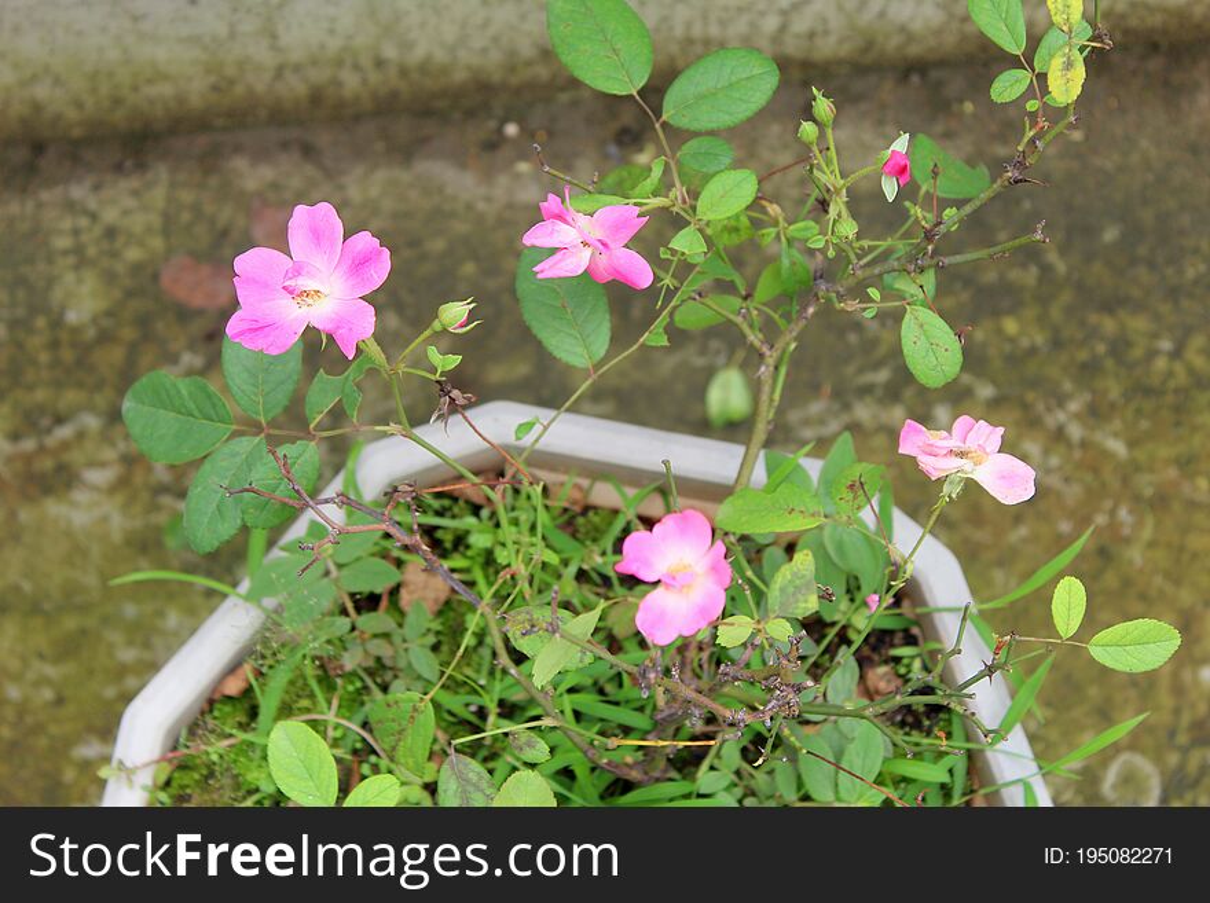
Tell me the width of the pink rose flower at (x=308, y=285) in the real world. Measure in centimeters. Answer in JSON. Answer: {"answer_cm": 5.4}
Which is more close to camera, the white plastic planter at (x=549, y=456) or the pink rose flower at (x=308, y=285)? Answer in JSON. Answer: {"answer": "pink rose flower"}
Longest visible extent of the green leaf at (x=721, y=90) (centimeters)? Answer in JSON. Answer: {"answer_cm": 4.1}
